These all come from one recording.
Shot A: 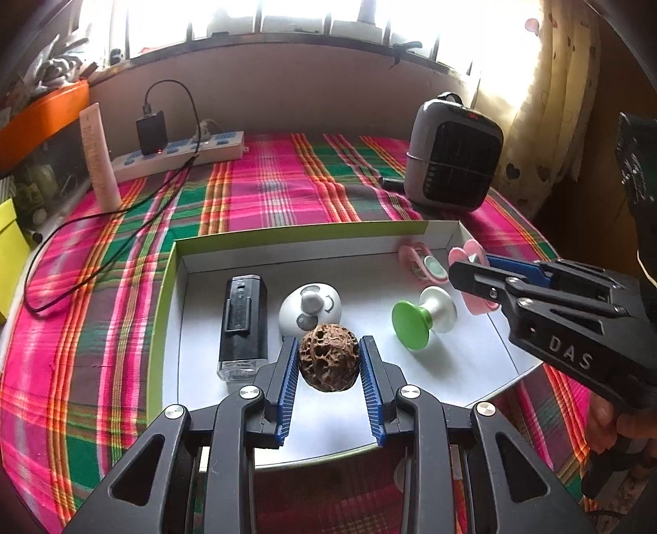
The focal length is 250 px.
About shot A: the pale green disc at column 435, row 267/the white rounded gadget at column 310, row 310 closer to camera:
The white rounded gadget
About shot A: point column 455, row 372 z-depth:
148 mm
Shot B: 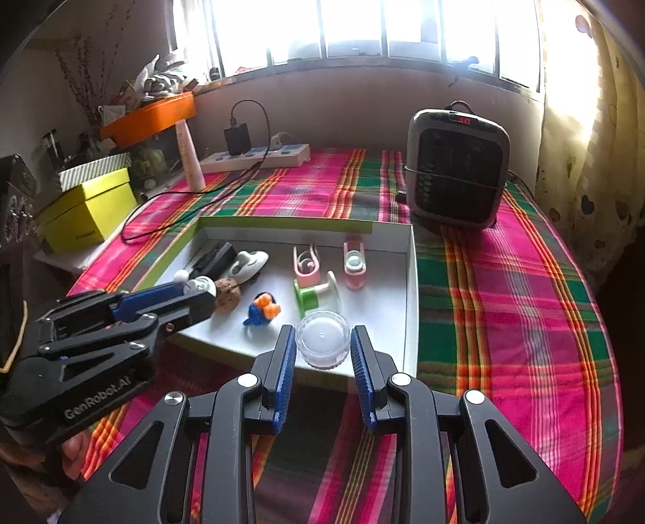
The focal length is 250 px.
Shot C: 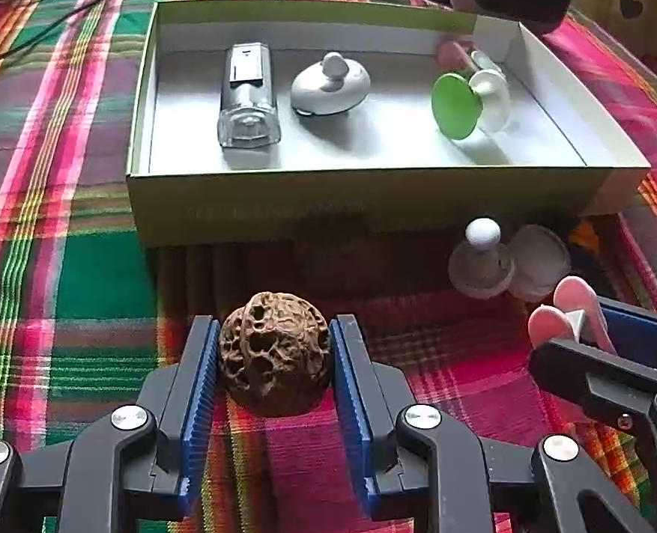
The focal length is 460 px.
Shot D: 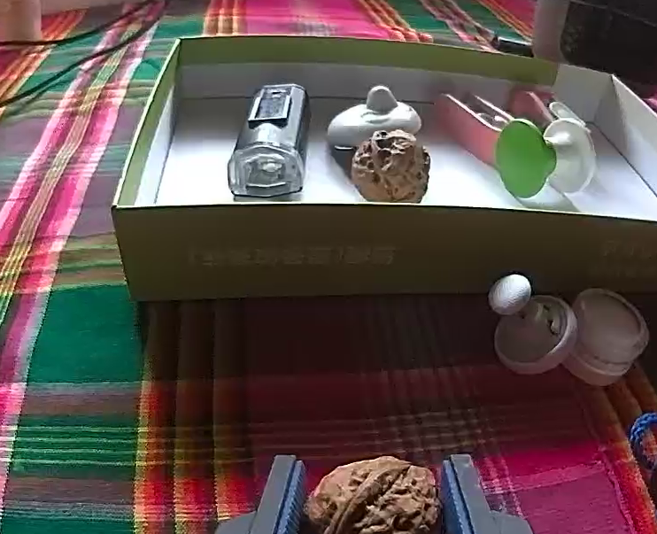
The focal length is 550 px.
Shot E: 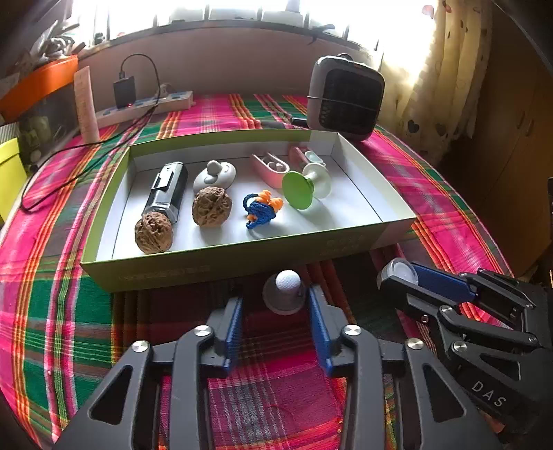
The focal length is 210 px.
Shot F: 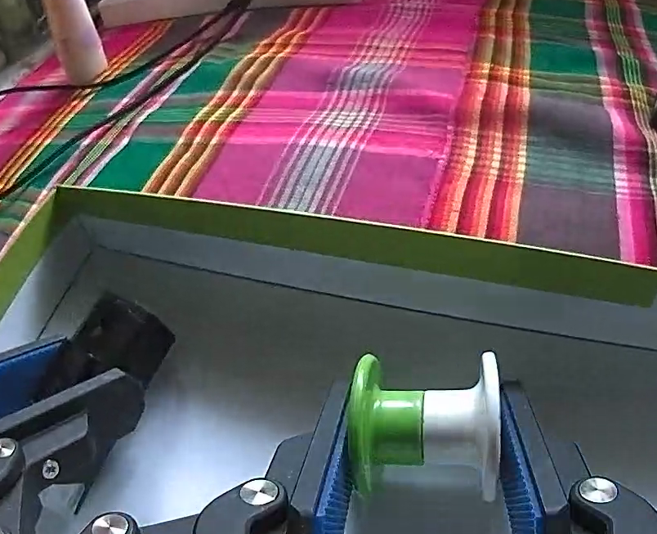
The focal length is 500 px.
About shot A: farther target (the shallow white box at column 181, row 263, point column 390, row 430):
The shallow white box at column 181, row 263
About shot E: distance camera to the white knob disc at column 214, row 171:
166 mm
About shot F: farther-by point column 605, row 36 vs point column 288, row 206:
53 mm
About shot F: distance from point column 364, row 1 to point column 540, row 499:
322 mm
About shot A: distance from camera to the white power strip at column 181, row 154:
293 mm
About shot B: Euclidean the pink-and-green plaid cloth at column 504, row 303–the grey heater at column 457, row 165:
145 mm
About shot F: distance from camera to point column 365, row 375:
110 mm
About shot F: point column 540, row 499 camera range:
69 mm
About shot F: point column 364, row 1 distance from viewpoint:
307 mm
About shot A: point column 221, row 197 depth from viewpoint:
254 mm
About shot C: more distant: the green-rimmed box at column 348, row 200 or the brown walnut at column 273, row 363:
The green-rimmed box
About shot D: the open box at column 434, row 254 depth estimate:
161 mm
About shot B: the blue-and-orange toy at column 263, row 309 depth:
184 mm
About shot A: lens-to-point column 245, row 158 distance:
331 mm
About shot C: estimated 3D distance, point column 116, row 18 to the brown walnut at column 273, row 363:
276 mm
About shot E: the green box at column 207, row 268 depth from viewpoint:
118 mm
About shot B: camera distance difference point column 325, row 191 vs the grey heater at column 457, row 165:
137 mm
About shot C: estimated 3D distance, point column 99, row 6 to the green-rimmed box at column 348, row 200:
265 mm
